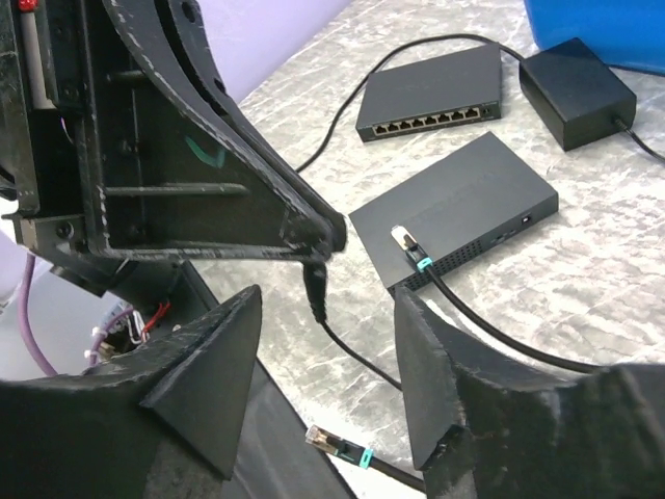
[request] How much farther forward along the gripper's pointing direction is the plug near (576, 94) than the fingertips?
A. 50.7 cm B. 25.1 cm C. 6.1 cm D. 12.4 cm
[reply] B
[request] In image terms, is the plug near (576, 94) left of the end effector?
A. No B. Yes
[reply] A
